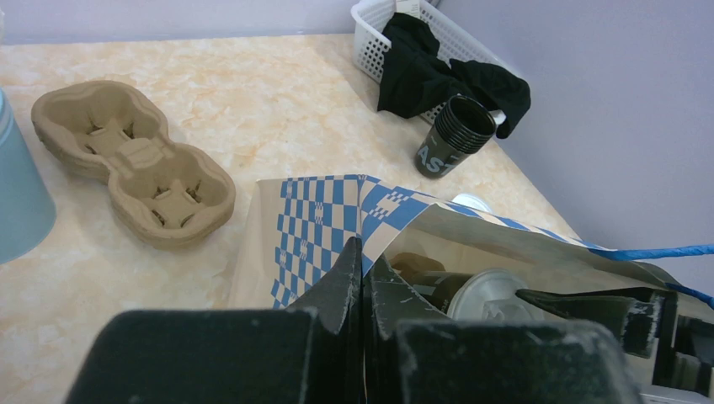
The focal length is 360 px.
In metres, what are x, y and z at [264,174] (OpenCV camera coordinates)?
(-0.138, -0.039, 0.512)

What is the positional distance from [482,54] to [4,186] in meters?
0.825

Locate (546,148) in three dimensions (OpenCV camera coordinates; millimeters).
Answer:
(412, -120, 810)

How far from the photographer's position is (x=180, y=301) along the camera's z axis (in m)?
0.379

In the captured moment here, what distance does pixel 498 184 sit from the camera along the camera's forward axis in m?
0.727

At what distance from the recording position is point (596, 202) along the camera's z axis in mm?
771

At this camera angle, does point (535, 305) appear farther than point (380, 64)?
No

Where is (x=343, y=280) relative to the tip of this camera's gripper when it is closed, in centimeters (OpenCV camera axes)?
(-0.5, 0.2, -5.1)

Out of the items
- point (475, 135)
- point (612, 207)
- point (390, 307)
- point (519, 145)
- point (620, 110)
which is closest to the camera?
point (390, 307)

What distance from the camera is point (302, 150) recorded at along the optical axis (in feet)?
1.854

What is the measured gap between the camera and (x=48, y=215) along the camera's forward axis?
35.7cm

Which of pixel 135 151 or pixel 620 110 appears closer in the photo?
pixel 135 151

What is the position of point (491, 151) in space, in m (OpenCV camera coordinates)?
(0.278, -0.111, 0.787)

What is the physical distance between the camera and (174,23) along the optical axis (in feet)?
1.878

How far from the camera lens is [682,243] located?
682 millimetres

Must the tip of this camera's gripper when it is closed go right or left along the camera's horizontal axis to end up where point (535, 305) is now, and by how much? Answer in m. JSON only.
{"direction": "right", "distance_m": 0.111}

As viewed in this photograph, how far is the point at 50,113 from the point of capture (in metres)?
0.366

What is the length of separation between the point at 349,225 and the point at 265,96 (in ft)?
1.655

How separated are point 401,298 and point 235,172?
1.478ft

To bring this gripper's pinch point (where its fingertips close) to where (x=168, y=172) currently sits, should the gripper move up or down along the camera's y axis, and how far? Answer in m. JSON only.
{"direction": "up", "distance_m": 0.053}

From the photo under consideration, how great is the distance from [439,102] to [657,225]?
49.5 cm

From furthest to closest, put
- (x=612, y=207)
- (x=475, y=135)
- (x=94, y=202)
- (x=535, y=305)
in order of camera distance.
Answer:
1. (x=612, y=207)
2. (x=475, y=135)
3. (x=94, y=202)
4. (x=535, y=305)

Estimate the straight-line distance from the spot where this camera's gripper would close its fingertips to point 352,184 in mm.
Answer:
29

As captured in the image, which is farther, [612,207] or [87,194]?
[612,207]

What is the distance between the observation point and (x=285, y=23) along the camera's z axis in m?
0.699

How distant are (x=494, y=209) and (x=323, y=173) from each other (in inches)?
13.11

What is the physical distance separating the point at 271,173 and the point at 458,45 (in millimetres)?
559
